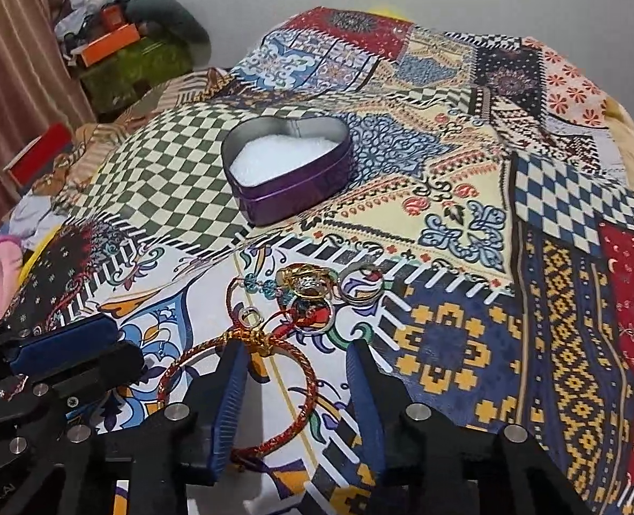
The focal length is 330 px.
### I'm trying to tell which is farther from the camera, the point at (257, 480) or the patchwork bedspread at (572, 290).
the patchwork bedspread at (572, 290)

### Distance to the point at (53, 295) exceeds distance to the point at (240, 481) by how much?
about 10.4 centimeters

### Guess how far the point at (345, 488) is from the lens.
about 8.5 centimeters

### What's the depth of the point at (258, 286) in this frame?
about 15.8 centimeters

### What distance is the point at (344, 15) from the camera at?
about 59.1 centimeters

### How far into the scene is the point at (42, 241), counting from the camera?
about 49.9 centimeters

### The patchwork bedspread at (572, 290) and the point at (240, 481): distance?
about 20.6 centimeters

### How far is the point at (345, 488) from the point at (42, 241)?
about 70.6 centimeters

